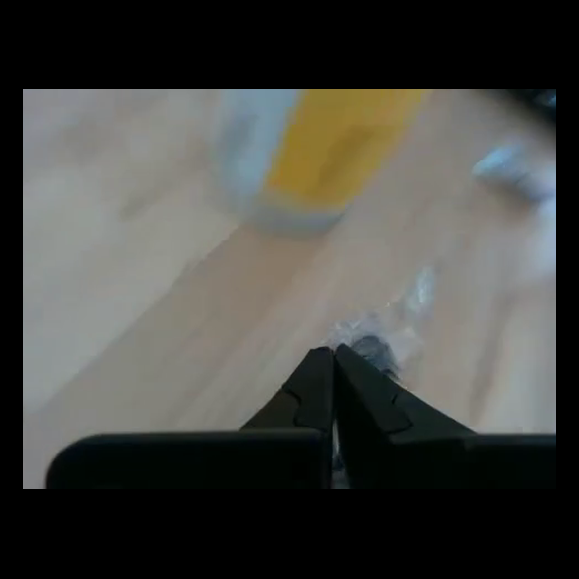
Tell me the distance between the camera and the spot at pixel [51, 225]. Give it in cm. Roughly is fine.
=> 18 centimetres
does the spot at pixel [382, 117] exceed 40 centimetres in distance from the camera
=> no
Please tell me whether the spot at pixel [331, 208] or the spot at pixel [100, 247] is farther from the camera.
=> the spot at pixel [331, 208]
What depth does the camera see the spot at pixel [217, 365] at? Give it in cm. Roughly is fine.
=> 17 centimetres
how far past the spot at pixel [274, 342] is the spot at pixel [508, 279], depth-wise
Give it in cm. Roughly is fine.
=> 9 centimetres
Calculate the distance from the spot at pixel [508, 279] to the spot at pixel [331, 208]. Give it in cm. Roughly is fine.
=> 15 centimetres
